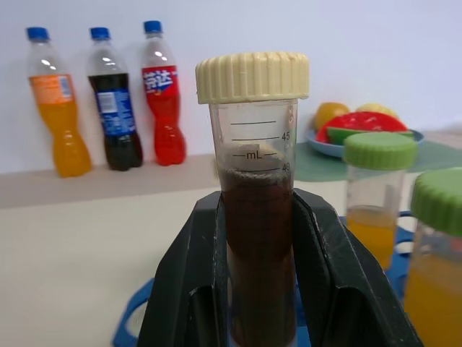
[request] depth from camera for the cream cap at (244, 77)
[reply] Around 7.4 cm.
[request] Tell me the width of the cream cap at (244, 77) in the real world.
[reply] Somewhere near 1.2 cm.
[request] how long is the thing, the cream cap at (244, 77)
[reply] I'd guess 3.2 cm.
